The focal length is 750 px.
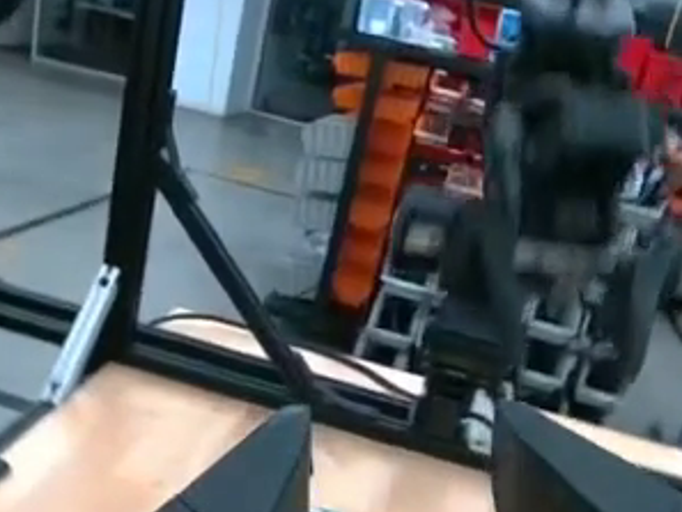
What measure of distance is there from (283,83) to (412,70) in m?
2.71

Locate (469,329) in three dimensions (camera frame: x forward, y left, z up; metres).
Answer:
(0.725, -0.126, -0.073)

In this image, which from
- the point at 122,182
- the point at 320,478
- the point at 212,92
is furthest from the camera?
the point at 212,92

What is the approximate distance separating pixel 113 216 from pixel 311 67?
4776 millimetres

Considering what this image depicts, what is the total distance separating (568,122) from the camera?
0.41 meters

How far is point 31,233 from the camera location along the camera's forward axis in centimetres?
346.9

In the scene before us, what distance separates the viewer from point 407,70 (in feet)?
9.43

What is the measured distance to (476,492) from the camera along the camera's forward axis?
719mm

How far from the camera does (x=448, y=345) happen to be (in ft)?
2.42

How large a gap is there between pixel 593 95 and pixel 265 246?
3462 millimetres

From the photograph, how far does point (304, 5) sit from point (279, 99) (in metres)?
0.67

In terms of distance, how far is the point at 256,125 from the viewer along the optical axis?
18.352ft

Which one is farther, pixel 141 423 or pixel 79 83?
pixel 79 83

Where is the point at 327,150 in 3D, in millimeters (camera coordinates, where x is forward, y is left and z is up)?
(3124, 60, 437)

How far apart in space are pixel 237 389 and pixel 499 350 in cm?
28.4

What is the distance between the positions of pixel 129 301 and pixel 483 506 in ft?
1.41

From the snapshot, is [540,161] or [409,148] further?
[409,148]

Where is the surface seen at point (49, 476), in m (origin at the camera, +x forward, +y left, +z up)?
(0.596, 0.244, -0.184)

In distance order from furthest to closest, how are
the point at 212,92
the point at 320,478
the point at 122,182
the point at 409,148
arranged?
the point at 212,92 → the point at 409,148 → the point at 122,182 → the point at 320,478

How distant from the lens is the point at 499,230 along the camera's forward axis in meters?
0.43

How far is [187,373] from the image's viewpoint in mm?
807

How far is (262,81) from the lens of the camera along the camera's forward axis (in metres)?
5.44

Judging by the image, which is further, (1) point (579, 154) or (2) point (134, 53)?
(2) point (134, 53)
